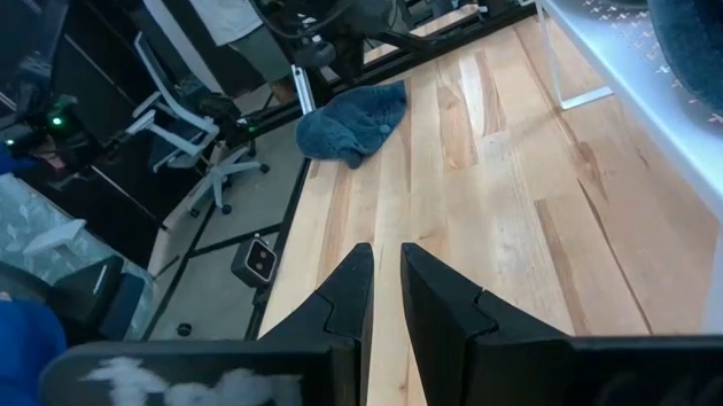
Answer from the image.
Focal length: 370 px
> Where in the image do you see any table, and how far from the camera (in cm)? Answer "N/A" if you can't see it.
<383, 283>, 39.3cm
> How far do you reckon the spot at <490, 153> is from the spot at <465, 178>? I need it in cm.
4.6cm
